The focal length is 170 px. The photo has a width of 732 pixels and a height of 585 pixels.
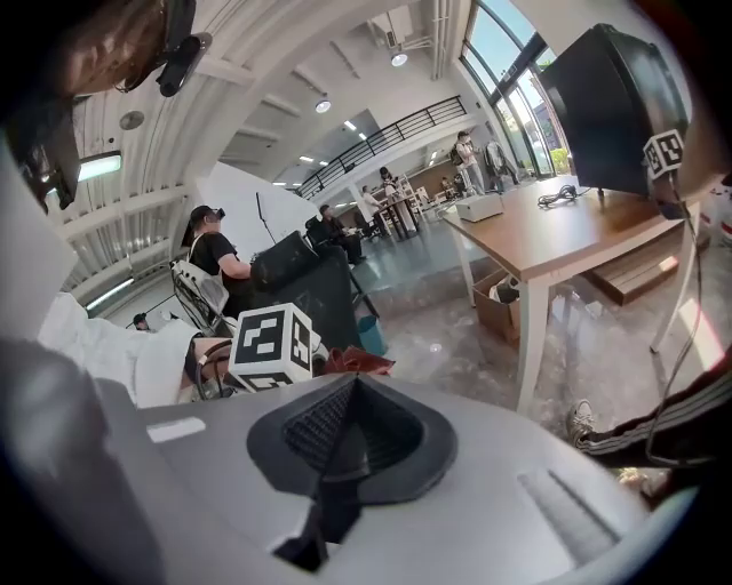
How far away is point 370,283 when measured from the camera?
2041 mm

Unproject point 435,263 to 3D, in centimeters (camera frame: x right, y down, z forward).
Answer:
(75.6, -26.1, 166.8)

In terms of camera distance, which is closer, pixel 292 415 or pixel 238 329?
pixel 292 415

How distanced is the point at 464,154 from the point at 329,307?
14.031ft

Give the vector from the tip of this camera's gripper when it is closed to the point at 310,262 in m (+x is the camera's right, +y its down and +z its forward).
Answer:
(-0.199, -0.160, 0.565)

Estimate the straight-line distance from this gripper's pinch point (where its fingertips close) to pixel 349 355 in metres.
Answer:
0.190

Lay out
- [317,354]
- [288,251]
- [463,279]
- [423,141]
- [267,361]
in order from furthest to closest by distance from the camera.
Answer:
[423,141], [463,279], [288,251], [317,354], [267,361]

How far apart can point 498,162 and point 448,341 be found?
5068 mm

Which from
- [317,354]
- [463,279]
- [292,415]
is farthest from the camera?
[463,279]

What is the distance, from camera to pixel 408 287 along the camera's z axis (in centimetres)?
161.6

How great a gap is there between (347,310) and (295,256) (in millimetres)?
302

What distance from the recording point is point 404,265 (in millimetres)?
2052

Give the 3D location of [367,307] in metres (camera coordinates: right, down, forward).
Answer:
(0.066, 0.209, 1.843)

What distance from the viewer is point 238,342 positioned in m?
0.154

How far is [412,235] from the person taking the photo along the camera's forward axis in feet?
11.017

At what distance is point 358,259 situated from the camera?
327.3cm

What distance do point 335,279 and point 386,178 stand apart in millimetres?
3569

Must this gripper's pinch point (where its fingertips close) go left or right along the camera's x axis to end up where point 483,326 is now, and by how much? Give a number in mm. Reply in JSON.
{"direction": "right", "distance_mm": 875}

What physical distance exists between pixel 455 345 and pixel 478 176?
3.883 meters

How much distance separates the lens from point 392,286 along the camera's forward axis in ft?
5.535

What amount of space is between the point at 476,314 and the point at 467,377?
549mm

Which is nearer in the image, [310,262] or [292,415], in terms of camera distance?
[292,415]

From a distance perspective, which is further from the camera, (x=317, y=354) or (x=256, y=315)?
(x=317, y=354)

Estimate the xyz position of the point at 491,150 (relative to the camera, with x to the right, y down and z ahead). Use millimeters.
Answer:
(3349, -3587, 3055)

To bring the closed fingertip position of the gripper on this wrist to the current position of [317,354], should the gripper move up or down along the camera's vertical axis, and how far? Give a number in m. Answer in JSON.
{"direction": "down", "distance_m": 0.055}

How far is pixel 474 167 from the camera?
9.285 ft

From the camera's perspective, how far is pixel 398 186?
10.763ft
